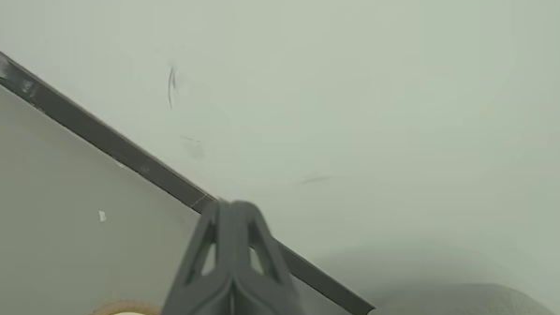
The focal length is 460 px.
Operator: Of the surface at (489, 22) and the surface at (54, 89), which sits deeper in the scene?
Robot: The surface at (54, 89), I'd say.
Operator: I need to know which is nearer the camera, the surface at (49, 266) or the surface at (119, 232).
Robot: The surface at (49, 266) is in front.
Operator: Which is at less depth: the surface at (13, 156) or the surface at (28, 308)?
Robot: The surface at (28, 308), I think.
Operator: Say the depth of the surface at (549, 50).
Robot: Somewhere near 20.9 inches.
